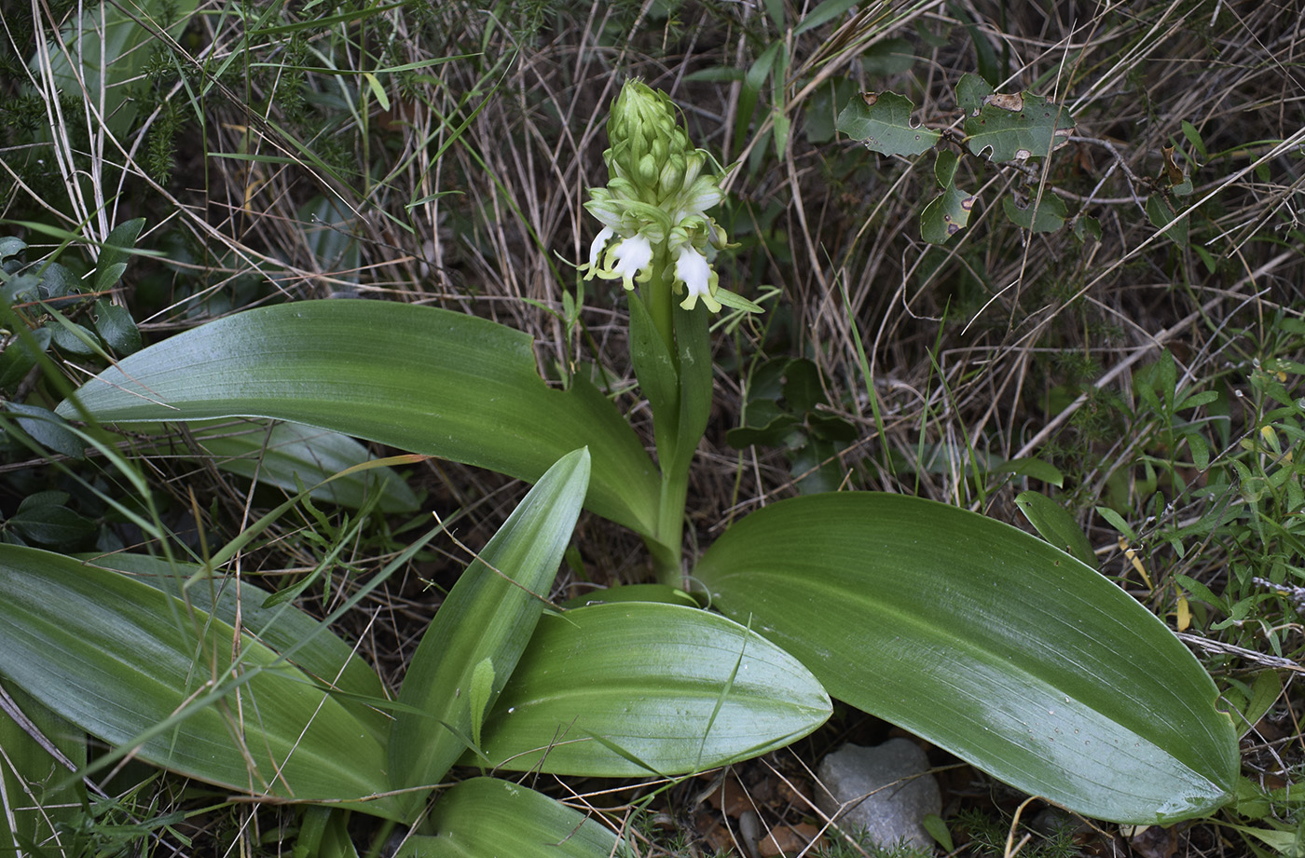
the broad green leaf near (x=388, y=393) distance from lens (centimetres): 38.6
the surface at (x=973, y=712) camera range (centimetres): 33.9
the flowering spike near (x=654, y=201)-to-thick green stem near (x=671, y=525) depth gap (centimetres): 7.7
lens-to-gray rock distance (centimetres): 39.2
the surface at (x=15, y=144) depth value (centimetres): 45.3
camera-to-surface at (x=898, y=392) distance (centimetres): 50.2
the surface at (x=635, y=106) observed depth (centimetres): 34.9
